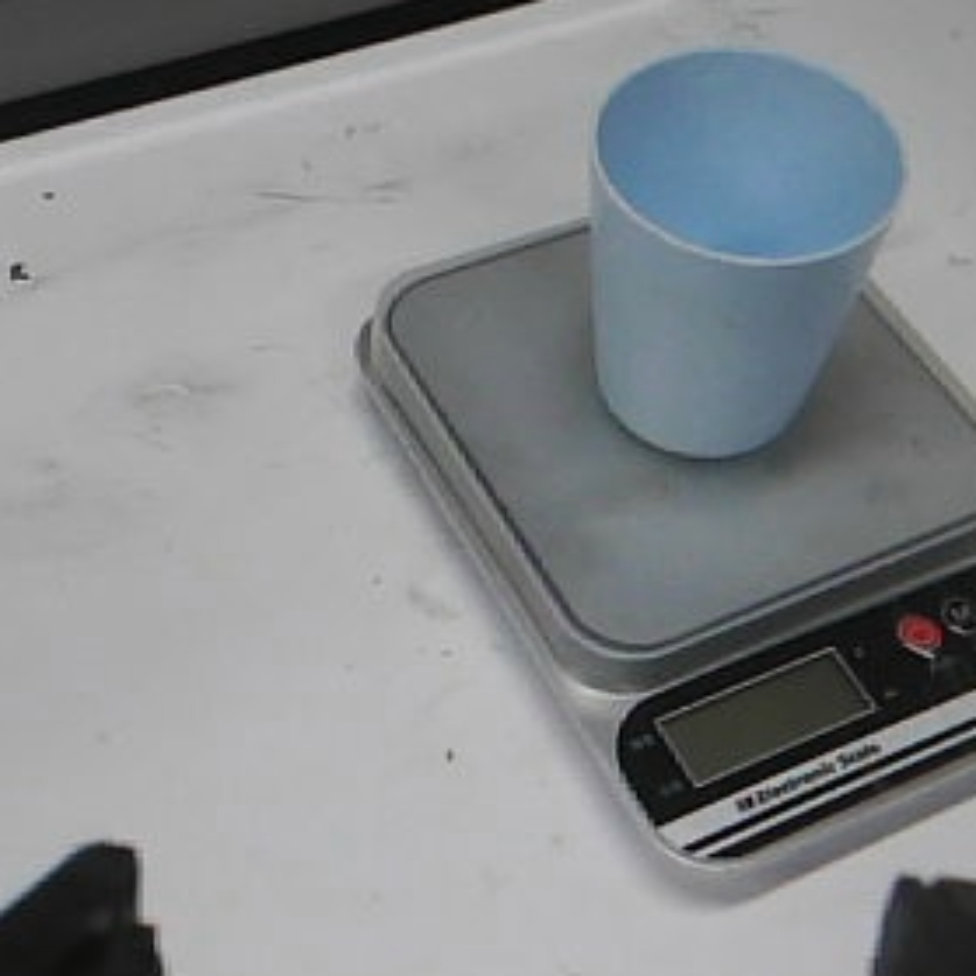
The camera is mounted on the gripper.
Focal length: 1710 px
Is the cup near [743, 166] skinnier than 16 cm?
Options: No | Yes
Yes
For horizontal centring in the photo, must the cup near [743, 166] travel left or right?
Options: left | right
left
